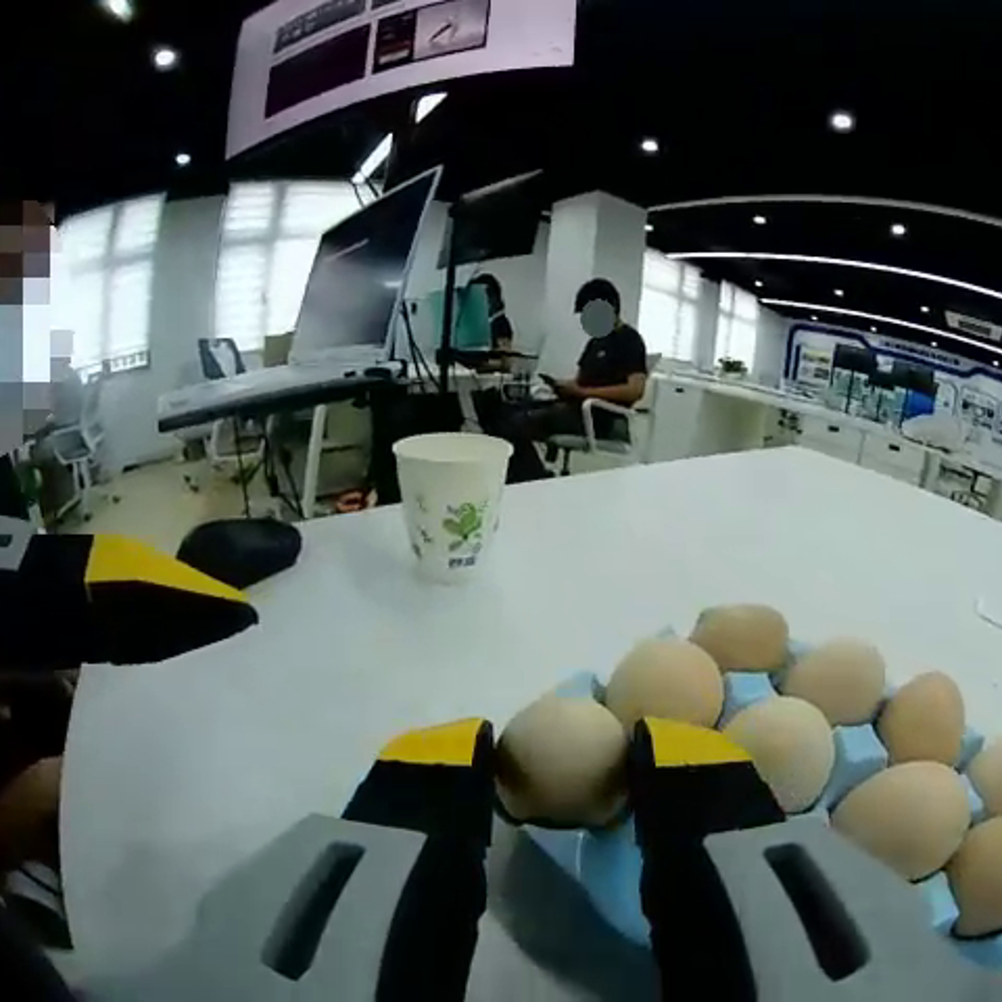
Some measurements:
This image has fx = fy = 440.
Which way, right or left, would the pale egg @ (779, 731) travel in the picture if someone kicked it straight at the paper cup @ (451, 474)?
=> left
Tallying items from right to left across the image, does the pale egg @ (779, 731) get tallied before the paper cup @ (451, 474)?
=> yes
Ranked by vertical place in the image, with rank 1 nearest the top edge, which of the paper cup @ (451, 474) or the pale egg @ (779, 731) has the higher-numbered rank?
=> the pale egg
